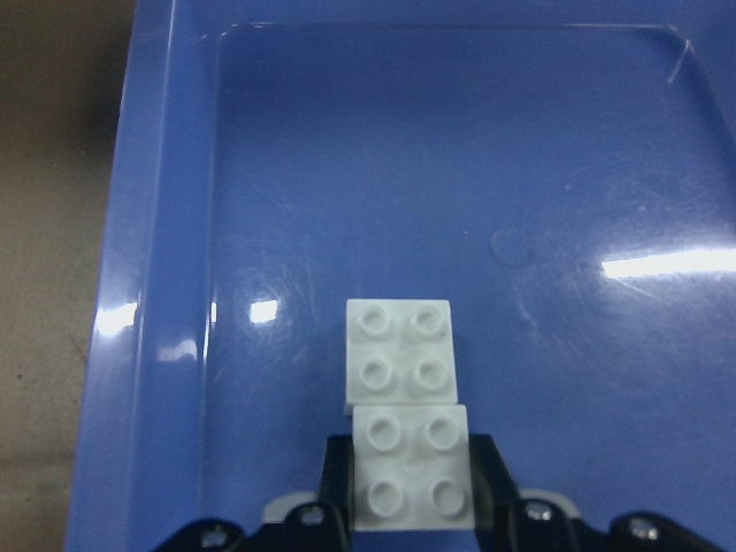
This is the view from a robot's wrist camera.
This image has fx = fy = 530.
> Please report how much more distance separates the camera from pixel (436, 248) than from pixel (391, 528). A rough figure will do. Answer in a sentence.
From the viewpoint, pixel (436, 248) is farther than pixel (391, 528) by approximately 6 centimeters.
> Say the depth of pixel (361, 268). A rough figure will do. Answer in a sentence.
In camera coordinates, pixel (361, 268) has a depth of 19 centimeters.
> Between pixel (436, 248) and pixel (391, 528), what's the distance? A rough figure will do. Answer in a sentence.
The 3D distance between pixel (436, 248) and pixel (391, 528) comes to 10 centimeters.
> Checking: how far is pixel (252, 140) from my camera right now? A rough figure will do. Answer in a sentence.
The camera sees pixel (252, 140) at a depth of 21 centimeters.
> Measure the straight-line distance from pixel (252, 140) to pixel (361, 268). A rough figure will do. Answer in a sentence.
Going straight from pixel (252, 140) to pixel (361, 268) covers 7 centimeters.
